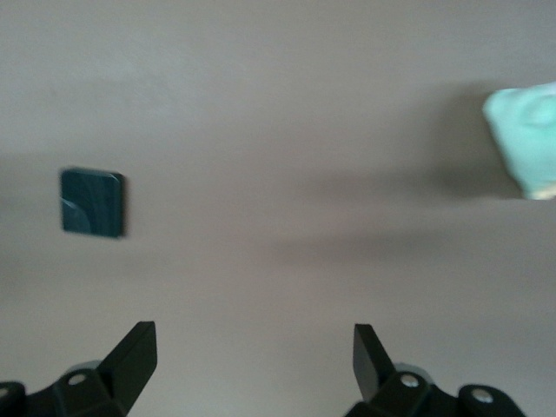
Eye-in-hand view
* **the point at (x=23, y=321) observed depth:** 471 millimeters
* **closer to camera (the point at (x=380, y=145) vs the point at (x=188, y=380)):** the point at (x=380, y=145)
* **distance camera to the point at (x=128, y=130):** 402 millimeters
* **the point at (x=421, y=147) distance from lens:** 394 millimeters
